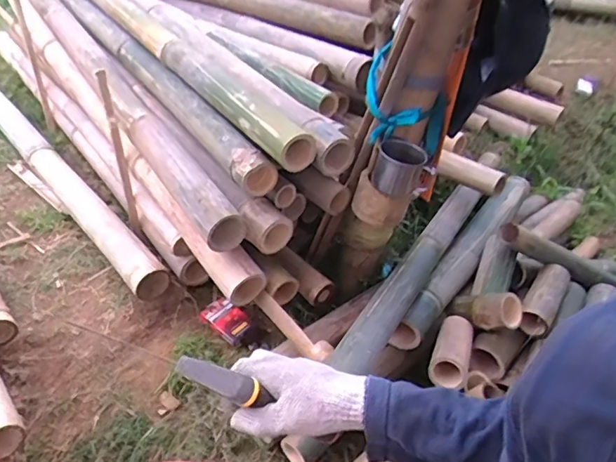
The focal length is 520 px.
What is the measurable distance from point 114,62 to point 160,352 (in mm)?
681

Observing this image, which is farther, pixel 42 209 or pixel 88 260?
pixel 42 209

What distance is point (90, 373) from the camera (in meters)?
0.90

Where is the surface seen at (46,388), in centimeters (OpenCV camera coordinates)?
(-43.8, 26.4, 86.7)

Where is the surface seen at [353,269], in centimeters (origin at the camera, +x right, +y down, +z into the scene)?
(9.4, 7.9, 106.7)

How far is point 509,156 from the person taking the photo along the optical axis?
1.55m

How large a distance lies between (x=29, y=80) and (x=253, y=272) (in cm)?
133.0

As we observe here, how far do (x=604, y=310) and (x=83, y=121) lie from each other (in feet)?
4.41

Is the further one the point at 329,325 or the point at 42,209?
the point at 42,209

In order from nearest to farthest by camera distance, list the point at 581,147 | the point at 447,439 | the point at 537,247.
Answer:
1. the point at 447,439
2. the point at 537,247
3. the point at 581,147

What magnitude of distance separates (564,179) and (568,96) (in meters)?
0.48

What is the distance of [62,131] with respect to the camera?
1529mm

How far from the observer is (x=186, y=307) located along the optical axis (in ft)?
3.38

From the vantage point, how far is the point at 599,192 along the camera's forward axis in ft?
5.39

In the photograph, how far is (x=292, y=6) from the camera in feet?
4.36

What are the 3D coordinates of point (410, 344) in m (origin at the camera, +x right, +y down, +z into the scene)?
(0.185, 0.204, 0.934)

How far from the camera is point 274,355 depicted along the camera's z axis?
1.795 feet

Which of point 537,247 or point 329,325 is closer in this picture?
point 329,325

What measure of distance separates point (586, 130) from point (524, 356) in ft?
4.02

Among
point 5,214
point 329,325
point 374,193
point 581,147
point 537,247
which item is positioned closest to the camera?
point 374,193

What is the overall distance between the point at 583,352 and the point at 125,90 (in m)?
1.02

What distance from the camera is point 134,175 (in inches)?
40.98

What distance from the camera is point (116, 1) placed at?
4.108 feet
